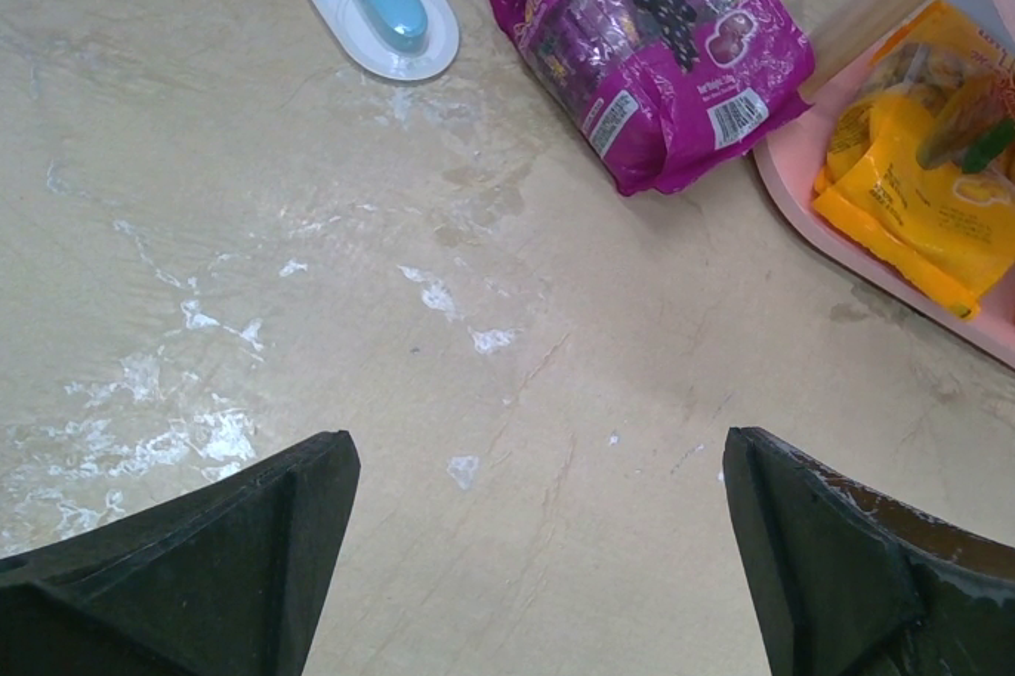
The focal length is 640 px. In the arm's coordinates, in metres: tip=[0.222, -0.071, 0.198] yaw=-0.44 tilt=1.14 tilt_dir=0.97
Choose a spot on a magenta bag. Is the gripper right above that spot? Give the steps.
Magenta bag: at (672, 56)
Going straight down, the gripper lands at: (428, 483)
Offset right in the image ~ 0.102 m
Offset up in the image ~ 0.222 m
Image right, in the arm's axes = (cos(yaw), sin(yaw)) = (cos(-0.44), sin(-0.44)) = (0.905, -0.426)
Image up, in the arm's axes = (-sin(yaw), cos(yaw)) = (0.426, 0.905)
Move = offset right * image right + offset up * image up = 0.102 * (0.905, -0.426) + 0.222 * (0.426, 0.905) = (0.187, 0.157) m
Goal = tip + move = (0.222, -0.071) + (0.187, 0.157) = (0.409, 0.086) m
Distance to move = sqrt(0.187**2 + 0.157**2) = 0.244 m
Lined up (within 0.02 m)? 0.244 >= 0.02, so no
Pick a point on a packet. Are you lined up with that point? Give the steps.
Packet: at (919, 197)
Going straight down, the gripper lands at: (428, 483)
Offset right in the image ~ 0.271 m
Offset up in the image ~ 0.172 m
Image right, in the arm's axes = (cos(yaw), sin(yaw)) = (cos(-0.44), sin(-0.44)) = (0.905, -0.426)
Image up, in the arm's axes = (-sin(yaw), cos(yaw)) = (0.426, 0.905)
Move = offset right * image right + offset up * image up = 0.271 * (0.905, -0.426) + 0.172 * (0.426, 0.905) = (0.319, 0.040) m
Goal = tip + move = (0.222, -0.071) + (0.319, 0.040) = (0.541, -0.031) m
Distance to move = sqrt(0.319**2 + 0.040**2) = 0.321 m
Lined up (within 0.02 m)? 0.321 >= 0.02, so no
